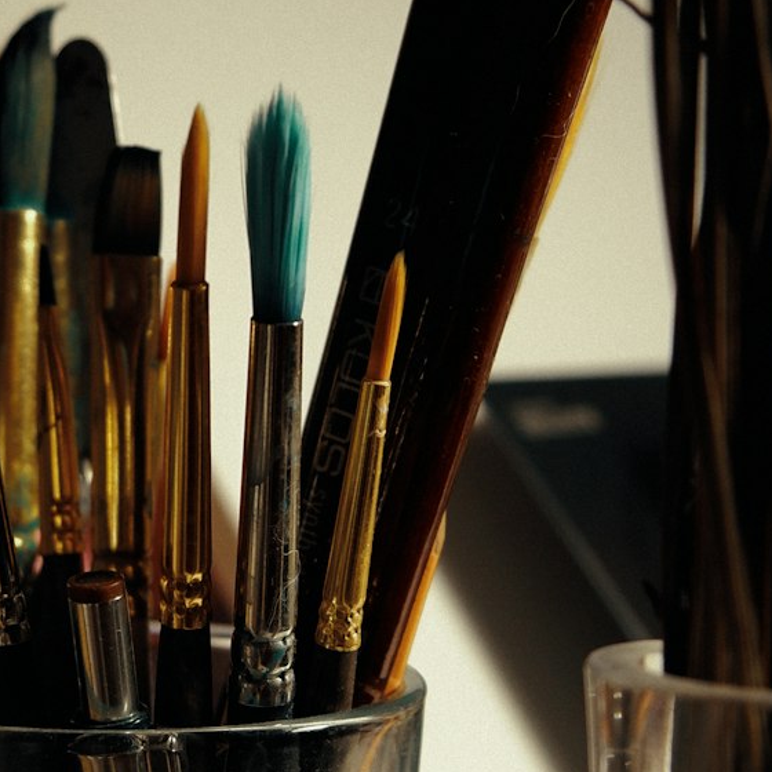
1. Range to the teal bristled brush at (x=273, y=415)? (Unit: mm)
322 mm
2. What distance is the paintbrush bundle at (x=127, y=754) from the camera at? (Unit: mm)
309 mm
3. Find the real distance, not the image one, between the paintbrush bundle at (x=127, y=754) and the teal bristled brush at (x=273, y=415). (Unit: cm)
4.6 cm
